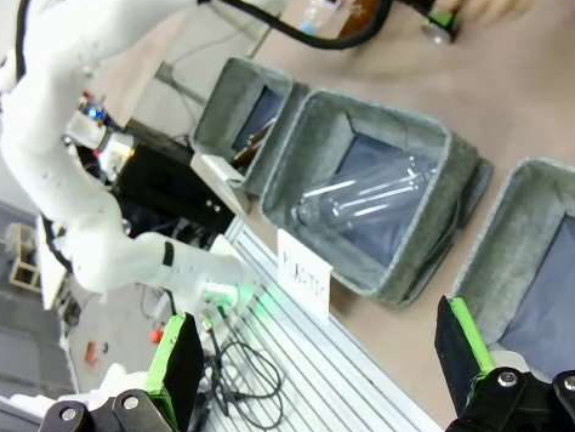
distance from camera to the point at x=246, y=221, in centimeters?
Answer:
Approximately 86.7 centimeters.
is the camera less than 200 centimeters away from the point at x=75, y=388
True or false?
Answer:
False.
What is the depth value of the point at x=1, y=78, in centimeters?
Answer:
Estimated at 144.3 centimeters.
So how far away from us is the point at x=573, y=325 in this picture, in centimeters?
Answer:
The point at x=573, y=325 sits about 38.6 centimeters away.
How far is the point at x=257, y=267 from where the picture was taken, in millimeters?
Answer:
Looks like 1013 millimeters.
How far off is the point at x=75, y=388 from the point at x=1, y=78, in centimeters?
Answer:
They're about 288.3 centimeters apart.
